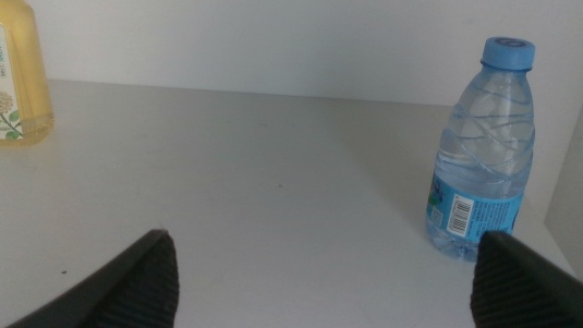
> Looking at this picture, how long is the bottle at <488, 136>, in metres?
0.164 m
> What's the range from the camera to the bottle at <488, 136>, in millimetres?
334 mm
